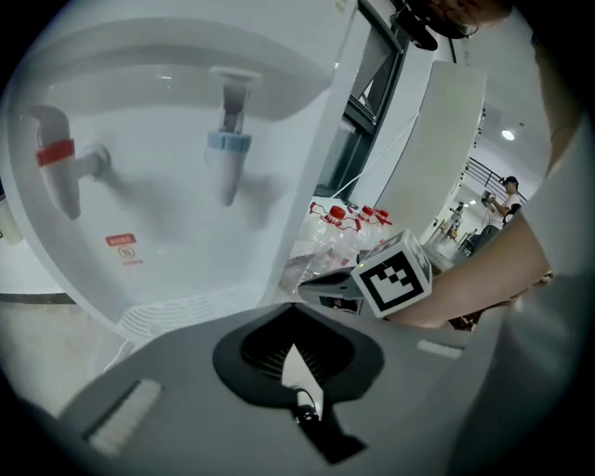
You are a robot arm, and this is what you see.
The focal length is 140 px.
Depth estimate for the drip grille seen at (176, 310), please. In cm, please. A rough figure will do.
That's 16 cm.

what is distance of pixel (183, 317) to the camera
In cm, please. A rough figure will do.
That's 16 cm.

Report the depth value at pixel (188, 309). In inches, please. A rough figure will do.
It's roughly 7 in from the lens.

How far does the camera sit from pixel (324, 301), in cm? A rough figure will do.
About 19 cm.

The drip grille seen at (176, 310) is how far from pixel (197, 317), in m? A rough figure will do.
That's roughly 0.04 m.

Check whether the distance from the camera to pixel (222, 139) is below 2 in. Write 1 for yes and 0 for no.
0

